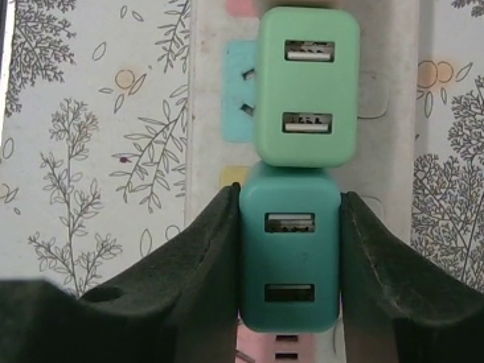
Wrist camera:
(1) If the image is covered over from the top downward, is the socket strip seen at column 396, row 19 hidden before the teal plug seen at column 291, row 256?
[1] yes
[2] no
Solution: [1]
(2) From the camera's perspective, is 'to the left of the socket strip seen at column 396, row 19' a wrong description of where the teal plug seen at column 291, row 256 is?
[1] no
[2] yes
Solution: [1]
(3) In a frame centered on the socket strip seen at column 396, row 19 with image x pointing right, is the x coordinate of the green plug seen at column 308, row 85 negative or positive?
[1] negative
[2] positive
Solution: [1]
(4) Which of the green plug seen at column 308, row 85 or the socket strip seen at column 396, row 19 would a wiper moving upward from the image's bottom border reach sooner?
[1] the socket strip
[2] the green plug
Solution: [2]
